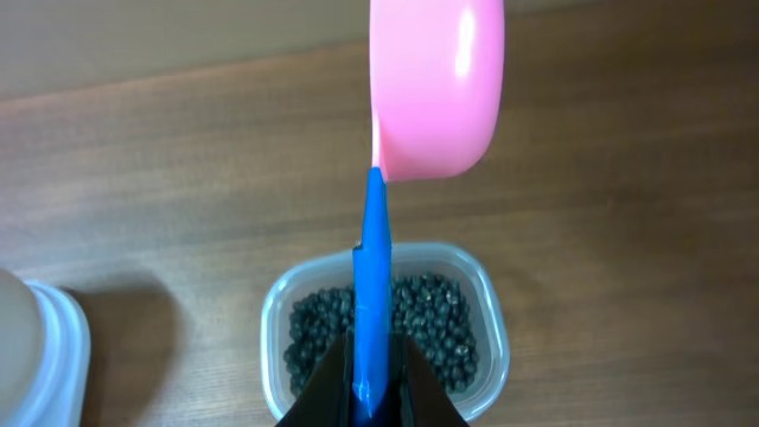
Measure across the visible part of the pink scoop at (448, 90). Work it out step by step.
Real size: about 3.7 cm
Edge pixels: (371, 90), (499, 90)
Apparent size = 499 - 371 = 128 px
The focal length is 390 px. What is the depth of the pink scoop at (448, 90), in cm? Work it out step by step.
Depth = focal length * real size / apparent size = 390 * 3.7 / 128 = 11.3 cm
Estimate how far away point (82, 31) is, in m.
0.408
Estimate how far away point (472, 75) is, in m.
0.105
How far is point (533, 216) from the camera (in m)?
0.357
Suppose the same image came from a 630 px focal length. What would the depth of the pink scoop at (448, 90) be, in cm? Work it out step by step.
Depth = focal length * real size / apparent size = 630 * 3.7 / 128 = 18.2 cm
